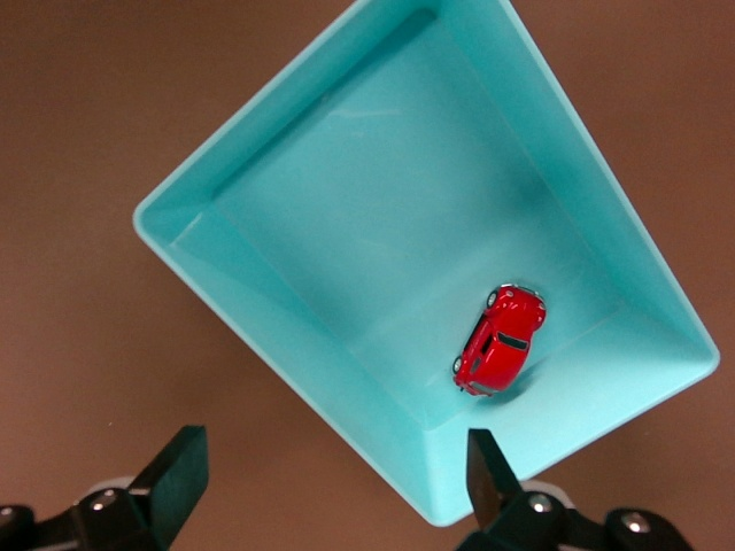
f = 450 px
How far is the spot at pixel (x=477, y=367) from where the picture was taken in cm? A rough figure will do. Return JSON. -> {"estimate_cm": 37}
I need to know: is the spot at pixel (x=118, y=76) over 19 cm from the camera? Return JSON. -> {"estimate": true}
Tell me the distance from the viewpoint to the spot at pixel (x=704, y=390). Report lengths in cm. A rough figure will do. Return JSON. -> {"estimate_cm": 41}
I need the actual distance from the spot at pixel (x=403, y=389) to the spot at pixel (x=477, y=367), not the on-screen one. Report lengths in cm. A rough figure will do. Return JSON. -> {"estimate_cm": 8}
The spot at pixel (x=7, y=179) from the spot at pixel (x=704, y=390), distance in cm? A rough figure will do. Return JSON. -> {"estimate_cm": 65}
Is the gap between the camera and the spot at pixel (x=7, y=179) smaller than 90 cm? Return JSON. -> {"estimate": true}
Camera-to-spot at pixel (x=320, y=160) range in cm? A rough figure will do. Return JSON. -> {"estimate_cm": 35}
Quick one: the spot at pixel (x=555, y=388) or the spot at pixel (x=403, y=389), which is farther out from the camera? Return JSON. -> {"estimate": "spot at pixel (x=403, y=389)"}
